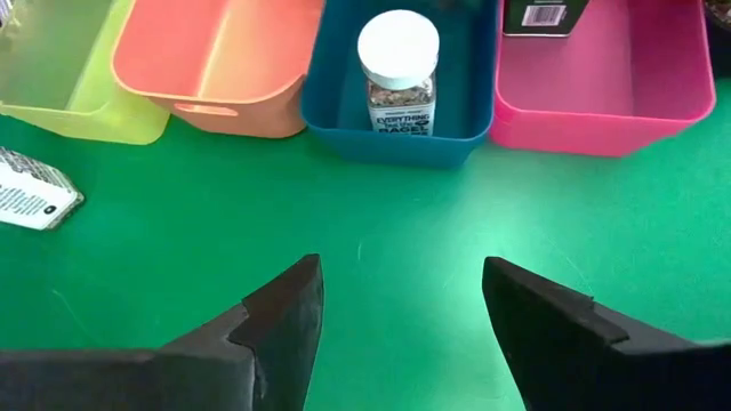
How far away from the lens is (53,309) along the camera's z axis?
0.985ft

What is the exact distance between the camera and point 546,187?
0.285 m

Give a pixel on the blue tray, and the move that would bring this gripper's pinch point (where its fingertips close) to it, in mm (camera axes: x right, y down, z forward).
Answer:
[342,109], offset (-33, -104, 212)

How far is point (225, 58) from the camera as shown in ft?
1.152

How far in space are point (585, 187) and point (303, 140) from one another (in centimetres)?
22.9

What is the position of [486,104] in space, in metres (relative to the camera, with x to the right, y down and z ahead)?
(0.078, -0.069, 0.247)

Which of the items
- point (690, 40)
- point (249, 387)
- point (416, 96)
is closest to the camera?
point (249, 387)

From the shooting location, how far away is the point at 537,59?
1.032ft

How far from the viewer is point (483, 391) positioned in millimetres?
251

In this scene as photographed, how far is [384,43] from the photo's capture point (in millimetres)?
207

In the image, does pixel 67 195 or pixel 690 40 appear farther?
pixel 67 195

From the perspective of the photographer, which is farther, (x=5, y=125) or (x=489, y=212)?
(x=5, y=125)

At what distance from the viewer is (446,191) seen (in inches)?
11.53

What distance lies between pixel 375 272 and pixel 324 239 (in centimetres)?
4.7

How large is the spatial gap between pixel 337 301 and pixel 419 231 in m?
0.082

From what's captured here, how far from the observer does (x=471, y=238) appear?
280mm

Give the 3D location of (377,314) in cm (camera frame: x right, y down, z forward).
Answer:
(0.7, 7.8, 27.2)

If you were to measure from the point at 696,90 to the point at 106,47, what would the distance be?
0.502 meters

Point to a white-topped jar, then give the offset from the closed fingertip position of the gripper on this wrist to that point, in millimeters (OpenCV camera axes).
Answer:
(399, 70), offset (6, -94, 92)
